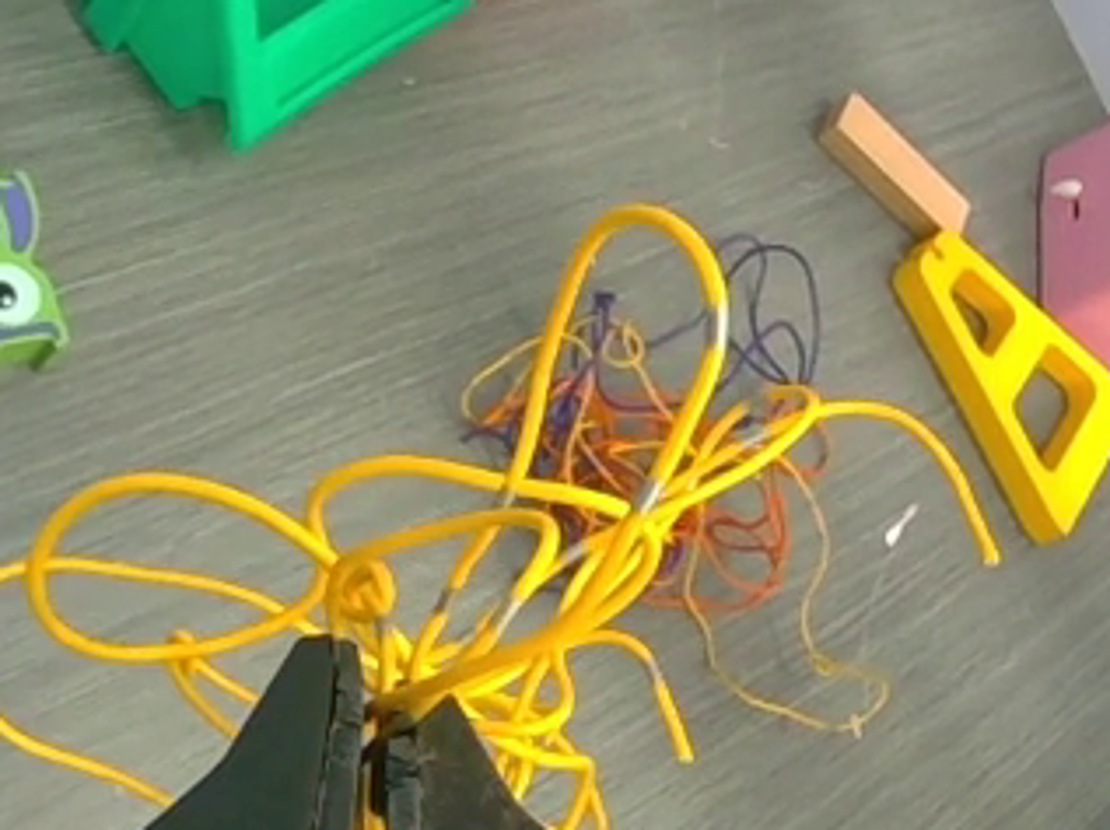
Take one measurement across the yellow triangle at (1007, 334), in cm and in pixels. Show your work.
Actual span: about 12.3 cm
Opposite edges: (954, 236), (1094, 491)
Span in the image = sqrt((1094 - 954)^2 + (491 - 236)^2) = 291 px
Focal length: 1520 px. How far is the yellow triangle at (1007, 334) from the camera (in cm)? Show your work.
Depth = focal length * actual span / span in the image = 1520 * 12.3 / 291 = 64.2 cm
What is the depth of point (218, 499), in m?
0.437
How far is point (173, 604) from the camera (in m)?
0.431
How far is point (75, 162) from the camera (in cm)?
45.5
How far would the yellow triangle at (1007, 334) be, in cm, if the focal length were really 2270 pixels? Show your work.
Depth = focal length * actual span / span in the image = 2270 * 12.3 / 291 = 95.9 cm
